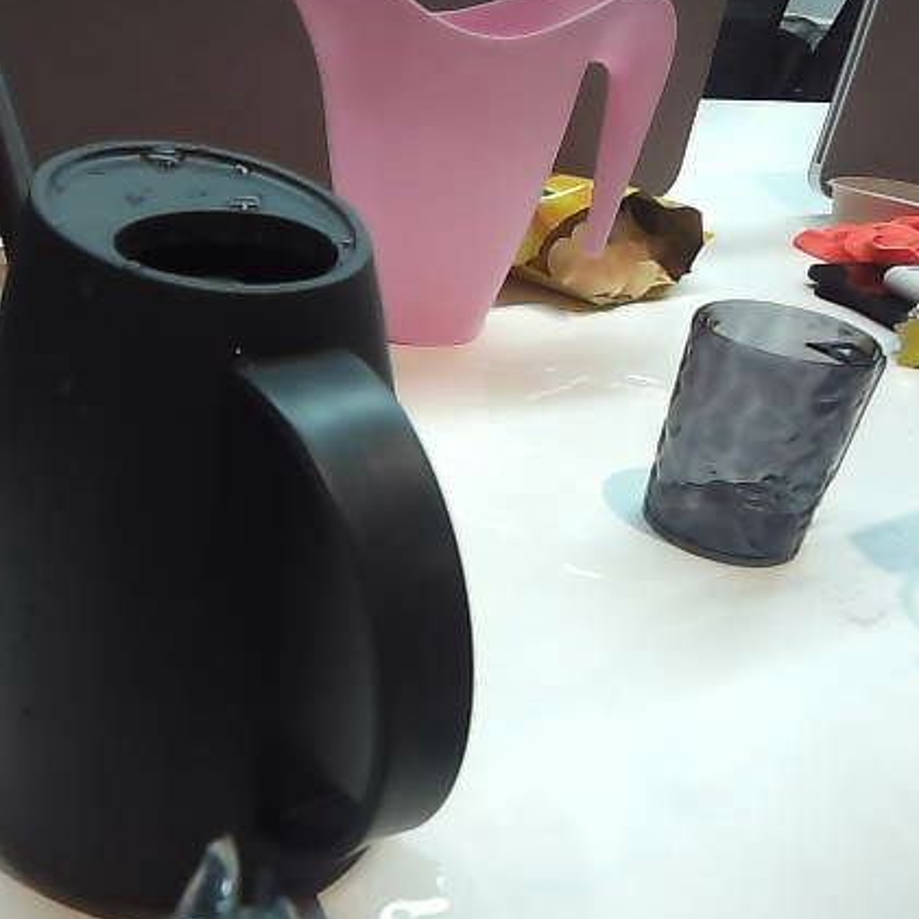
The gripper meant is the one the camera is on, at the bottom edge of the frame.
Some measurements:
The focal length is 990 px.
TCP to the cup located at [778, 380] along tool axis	31.2 cm.
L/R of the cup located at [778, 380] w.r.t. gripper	Right.
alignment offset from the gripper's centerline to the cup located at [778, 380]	18.4 cm right; 6.7 cm down.
